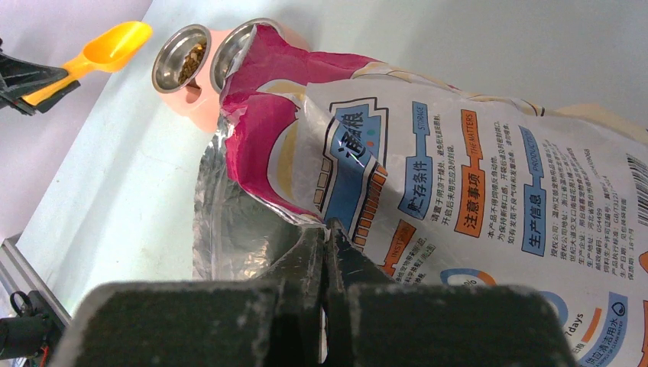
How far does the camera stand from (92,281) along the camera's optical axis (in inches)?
21.78

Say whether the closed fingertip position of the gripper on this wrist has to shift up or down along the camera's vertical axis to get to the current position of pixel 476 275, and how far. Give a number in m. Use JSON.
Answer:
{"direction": "down", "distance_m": 0.023}

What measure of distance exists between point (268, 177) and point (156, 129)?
56.3cm

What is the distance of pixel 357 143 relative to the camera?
0.136 metres

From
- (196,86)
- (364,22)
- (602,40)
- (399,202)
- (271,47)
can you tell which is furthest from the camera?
(196,86)

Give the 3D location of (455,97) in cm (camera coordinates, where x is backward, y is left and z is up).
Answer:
(-17.3, -6.8, 4.6)

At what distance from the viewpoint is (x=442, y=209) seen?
0.460 feet

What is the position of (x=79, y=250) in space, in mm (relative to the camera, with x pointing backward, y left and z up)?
(-596, 452, -122)

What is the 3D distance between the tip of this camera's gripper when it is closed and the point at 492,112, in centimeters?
10.6

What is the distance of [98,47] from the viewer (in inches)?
22.11

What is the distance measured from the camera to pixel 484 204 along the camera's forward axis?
14.5 cm

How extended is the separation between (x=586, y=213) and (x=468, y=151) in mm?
67

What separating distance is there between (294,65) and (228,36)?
40.7 centimetres

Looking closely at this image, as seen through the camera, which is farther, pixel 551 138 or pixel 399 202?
pixel 551 138

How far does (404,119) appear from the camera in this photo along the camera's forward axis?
0.501ft

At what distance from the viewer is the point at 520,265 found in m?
0.144

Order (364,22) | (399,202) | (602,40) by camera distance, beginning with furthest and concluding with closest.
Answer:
1. (364,22)
2. (602,40)
3. (399,202)

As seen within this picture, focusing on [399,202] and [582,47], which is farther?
[582,47]

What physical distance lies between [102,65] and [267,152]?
587 millimetres

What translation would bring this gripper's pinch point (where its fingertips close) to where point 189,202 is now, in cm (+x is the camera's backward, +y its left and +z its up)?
(-36.3, 21.4, -1.1)

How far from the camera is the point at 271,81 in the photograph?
0.509 ft

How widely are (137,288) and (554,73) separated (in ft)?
1.389

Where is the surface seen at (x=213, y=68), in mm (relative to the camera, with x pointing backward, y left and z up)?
(-504, 174, 178)

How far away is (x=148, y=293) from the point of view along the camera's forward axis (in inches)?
1.35

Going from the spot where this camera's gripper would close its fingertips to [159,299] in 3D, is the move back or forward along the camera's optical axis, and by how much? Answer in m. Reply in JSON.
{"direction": "back", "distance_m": 0.116}

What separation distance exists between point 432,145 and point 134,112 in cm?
67.8
